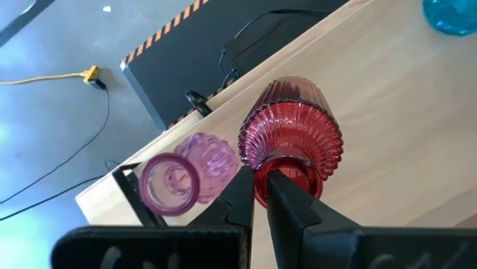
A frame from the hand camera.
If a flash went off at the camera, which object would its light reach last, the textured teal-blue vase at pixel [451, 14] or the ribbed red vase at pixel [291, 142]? the textured teal-blue vase
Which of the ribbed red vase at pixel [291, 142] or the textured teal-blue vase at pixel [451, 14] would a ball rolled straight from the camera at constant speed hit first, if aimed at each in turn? the ribbed red vase
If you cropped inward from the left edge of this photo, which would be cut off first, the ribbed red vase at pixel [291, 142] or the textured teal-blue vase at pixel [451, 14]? the ribbed red vase
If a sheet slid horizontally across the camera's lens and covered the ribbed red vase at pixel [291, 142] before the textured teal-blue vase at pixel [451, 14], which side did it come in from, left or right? left
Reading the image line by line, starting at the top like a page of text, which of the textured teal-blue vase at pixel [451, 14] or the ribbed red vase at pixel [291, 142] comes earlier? the textured teal-blue vase
